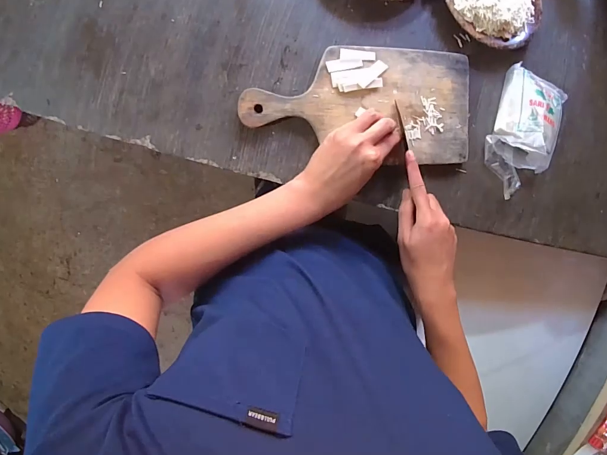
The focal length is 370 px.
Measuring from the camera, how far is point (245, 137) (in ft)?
1.552

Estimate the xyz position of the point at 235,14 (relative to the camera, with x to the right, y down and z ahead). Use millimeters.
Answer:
(-100, -282, 428)

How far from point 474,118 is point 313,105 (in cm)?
24.6

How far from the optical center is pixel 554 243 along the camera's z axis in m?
0.565

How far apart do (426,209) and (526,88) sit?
9.80 inches

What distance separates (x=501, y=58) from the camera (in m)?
0.468

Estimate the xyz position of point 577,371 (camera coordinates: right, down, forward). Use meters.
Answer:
(0.748, 0.458, 0.775)

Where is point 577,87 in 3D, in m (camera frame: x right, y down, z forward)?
(0.488, -0.234, 0.485)

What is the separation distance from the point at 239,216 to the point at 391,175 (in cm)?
22.5

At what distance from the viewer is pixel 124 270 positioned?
0.383 metres

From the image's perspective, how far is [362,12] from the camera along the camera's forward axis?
0.439 m

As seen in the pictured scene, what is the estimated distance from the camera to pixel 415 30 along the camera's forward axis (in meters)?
0.450

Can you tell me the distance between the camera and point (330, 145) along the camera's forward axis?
0.420 meters

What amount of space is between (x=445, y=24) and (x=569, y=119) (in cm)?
28.8

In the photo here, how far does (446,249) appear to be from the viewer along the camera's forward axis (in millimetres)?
440

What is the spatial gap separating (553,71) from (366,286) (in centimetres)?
48.4

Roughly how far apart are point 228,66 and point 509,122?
0.415 metres

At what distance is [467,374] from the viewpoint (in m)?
0.436
